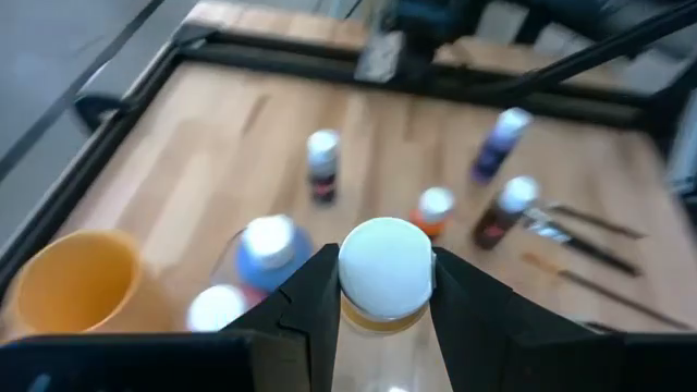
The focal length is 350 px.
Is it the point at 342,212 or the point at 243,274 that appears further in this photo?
the point at 342,212

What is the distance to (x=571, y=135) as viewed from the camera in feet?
1.686

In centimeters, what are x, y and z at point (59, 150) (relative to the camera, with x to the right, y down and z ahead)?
(-125.3, -20.9, 149.5)

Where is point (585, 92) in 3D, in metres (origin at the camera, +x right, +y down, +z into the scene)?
(0.370, -0.170, 0.552)

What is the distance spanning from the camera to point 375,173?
0.451m

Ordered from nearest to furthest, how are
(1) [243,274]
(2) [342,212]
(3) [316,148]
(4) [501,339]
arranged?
(4) [501,339]
(1) [243,274]
(3) [316,148]
(2) [342,212]

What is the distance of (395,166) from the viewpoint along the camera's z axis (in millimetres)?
460

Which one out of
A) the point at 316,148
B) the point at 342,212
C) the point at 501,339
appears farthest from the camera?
the point at 342,212

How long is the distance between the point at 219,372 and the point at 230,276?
0.350 metres

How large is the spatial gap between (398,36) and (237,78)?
246 mm

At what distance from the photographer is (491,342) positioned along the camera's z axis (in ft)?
0.213

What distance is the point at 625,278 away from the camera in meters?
0.391

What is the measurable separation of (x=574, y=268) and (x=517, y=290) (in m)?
0.078

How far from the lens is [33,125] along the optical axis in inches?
61.64

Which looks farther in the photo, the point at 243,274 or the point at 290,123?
the point at 290,123

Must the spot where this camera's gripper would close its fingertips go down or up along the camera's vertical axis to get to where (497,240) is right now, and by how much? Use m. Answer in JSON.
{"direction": "down", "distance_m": 0.025}

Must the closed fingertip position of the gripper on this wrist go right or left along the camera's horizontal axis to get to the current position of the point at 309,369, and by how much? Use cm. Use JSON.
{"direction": "left", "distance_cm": 1.8}

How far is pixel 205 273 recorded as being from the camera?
0.363 meters

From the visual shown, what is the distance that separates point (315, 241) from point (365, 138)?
0.552 ft

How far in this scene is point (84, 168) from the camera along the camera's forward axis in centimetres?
40.4

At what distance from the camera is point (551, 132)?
1.692 ft

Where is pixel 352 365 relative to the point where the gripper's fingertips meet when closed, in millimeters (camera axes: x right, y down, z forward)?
(-9, 133, 213)

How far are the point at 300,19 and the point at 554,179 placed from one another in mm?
496

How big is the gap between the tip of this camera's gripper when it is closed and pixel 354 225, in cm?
29.7

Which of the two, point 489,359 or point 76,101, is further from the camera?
point 76,101

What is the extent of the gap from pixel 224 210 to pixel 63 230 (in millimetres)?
170

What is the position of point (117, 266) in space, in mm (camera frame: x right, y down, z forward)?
(-193, 55, 288)
